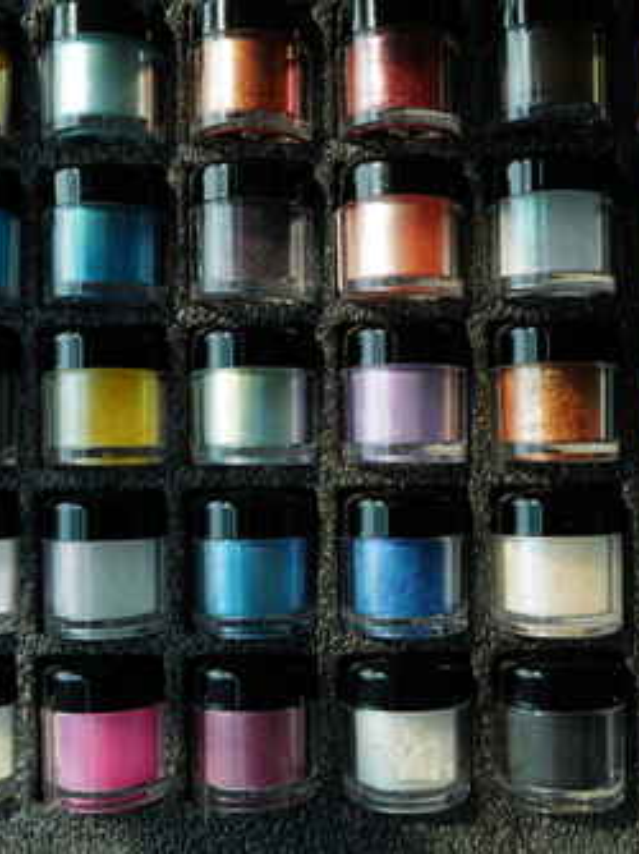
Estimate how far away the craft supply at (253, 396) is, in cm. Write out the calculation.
Endpoints: (253, 327), (253, 466)
Real size ≈ 3.8 cm
Apparent size = 466 − 327 = 139 px
Focal length ≈ 990 px
Distance from the camera = focal length × real size ÷ apparent size = 990 × 3.8 ÷ 139 = 27.1 cm
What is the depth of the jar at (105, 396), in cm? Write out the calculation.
Endpoints: (105, 327), (104, 465)
Real size ≈ 3.8 cm
Apparent size = √((105 − 104)² + (465 − 327)²) = 138 px
Distance from the camera = focal length × real size ÷ apparent size = 990 × 3.8 ÷ 138 = 27.3 cm
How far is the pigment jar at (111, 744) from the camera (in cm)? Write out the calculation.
Endpoints: (103, 656), (103, 812)
Real size ≈ 4.3 cm
Apparent size = 812 − 656 = 156 px
Distance from the camera = focal length × real size ÷ apparent size = 990 × 4.3 ÷ 156 = 27.3 cm
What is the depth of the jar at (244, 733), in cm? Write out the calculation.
Endpoints: (252, 655), (252, 812)
Real size ≈ 4.3 cm
Apparent size = 812 − 655 = 157 px
Distance from the camera = focal length × real size ÷ apparent size = 990 × 4.3 ÷ 157 = 27.1 cm
